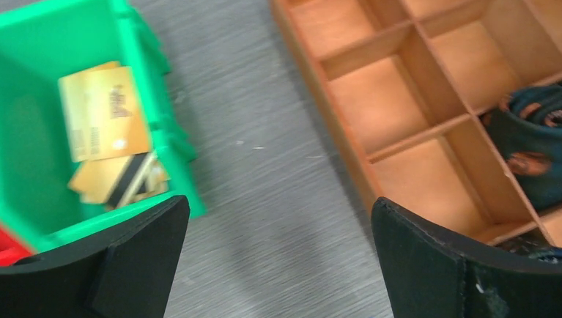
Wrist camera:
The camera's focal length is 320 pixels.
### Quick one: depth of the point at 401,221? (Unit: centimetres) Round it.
11

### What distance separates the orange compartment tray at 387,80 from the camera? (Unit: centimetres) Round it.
28

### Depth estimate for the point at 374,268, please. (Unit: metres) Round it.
0.25

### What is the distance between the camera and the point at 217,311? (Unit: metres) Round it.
0.25

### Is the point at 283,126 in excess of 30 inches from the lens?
no

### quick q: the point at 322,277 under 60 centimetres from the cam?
yes

